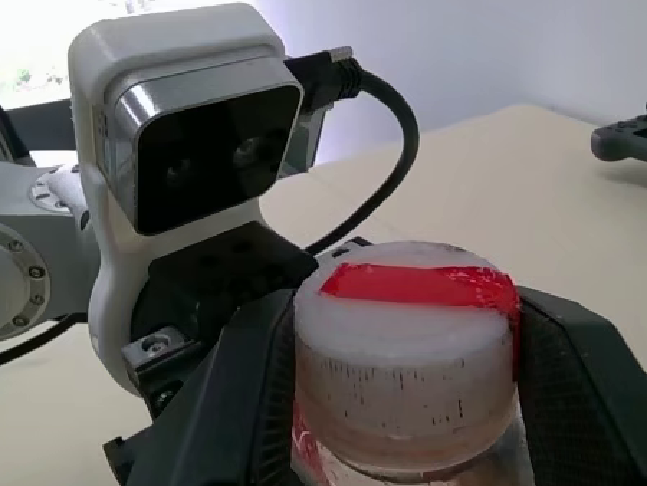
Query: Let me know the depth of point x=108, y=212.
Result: 14.5 cm
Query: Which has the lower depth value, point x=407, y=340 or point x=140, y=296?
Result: point x=407, y=340
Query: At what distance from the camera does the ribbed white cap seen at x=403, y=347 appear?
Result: 8.1 cm
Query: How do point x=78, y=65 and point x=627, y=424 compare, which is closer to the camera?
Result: point x=627, y=424
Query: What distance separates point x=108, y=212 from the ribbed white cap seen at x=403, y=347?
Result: 9.4 cm
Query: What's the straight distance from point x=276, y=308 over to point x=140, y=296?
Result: 8.8 cm
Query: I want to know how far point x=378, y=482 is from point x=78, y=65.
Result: 10.3 cm
